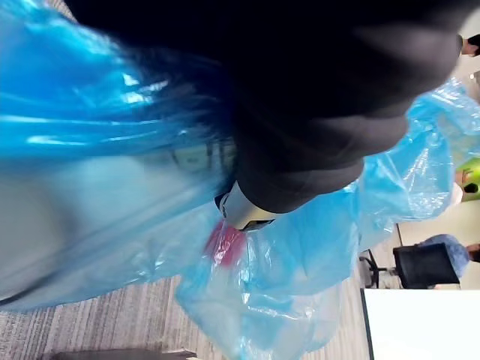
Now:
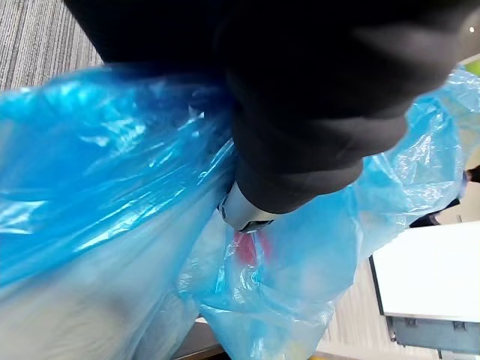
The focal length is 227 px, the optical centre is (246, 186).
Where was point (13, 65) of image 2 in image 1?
hidden
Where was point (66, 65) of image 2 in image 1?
hidden
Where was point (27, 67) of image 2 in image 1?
hidden
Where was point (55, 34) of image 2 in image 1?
hidden
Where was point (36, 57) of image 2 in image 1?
hidden
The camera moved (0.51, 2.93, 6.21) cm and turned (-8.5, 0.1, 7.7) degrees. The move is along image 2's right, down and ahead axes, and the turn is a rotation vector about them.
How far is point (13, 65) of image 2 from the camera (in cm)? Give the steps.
Match in image 1: hidden, so can't triangulate
Depth ≈ 47.2 cm
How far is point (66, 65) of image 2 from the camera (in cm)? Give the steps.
Match in image 1: hidden, so can't triangulate
Depth ≈ 54.7 cm
